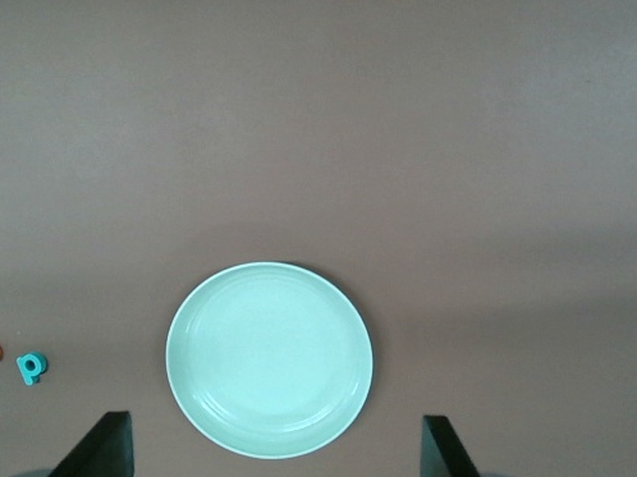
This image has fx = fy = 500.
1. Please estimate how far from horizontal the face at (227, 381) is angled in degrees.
Approximately 1 deg
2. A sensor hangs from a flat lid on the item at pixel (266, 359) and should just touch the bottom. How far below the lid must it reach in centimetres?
Approximately 1.9 centimeters
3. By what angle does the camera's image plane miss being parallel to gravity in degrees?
Approximately 81 deg
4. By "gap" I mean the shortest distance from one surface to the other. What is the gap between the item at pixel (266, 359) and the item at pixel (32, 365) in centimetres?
Approximately 13.5 centimeters
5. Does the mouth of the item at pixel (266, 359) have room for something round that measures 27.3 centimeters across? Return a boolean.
False
